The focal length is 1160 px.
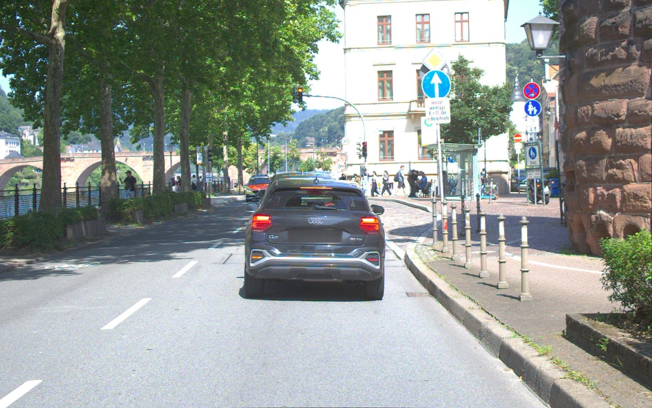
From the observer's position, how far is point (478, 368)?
9566 mm

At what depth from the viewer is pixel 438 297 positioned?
1549 cm

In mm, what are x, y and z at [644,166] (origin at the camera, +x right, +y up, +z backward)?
(4615, 474, -16779)

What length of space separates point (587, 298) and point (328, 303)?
334 centimetres

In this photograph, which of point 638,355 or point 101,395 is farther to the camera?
point 101,395

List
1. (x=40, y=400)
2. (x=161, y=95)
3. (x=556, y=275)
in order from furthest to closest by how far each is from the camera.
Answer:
(x=161, y=95), (x=556, y=275), (x=40, y=400)

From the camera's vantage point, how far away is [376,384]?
8.91m

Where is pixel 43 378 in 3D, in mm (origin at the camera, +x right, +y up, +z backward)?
(-2182, -1383, -9068)

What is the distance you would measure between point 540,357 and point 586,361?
438mm

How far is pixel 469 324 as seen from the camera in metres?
12.3

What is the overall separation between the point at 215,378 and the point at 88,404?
49.0 inches

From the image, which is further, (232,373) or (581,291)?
(581,291)

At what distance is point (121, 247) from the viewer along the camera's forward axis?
26229 mm

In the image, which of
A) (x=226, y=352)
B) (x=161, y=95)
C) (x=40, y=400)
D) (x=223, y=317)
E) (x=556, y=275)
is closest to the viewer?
(x=40, y=400)

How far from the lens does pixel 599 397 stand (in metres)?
7.34

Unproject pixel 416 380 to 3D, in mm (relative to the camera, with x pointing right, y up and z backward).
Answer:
(712, -1376, -8930)

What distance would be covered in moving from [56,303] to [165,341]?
4442 mm

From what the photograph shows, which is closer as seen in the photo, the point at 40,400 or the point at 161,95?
the point at 40,400

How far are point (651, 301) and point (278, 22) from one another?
38.1 m

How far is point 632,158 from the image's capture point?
17.0m

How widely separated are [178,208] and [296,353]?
122 ft

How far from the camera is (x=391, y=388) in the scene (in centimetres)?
855

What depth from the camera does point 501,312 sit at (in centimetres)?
1194
